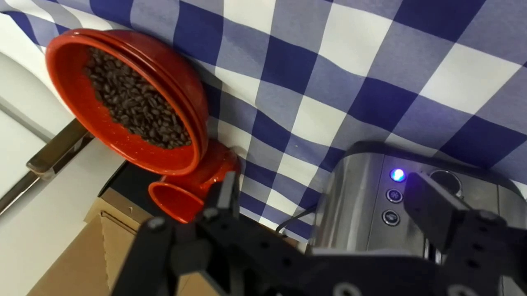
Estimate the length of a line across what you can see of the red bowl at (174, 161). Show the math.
Actual size: about 15.9 cm
Opposite edges: (46, 49), (201, 157)
Size in pixels = sqrt((201 - 46)^2 + (157 - 49)^2) = 189 px
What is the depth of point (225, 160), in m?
0.34
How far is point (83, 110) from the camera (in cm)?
32.2
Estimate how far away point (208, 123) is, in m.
0.34
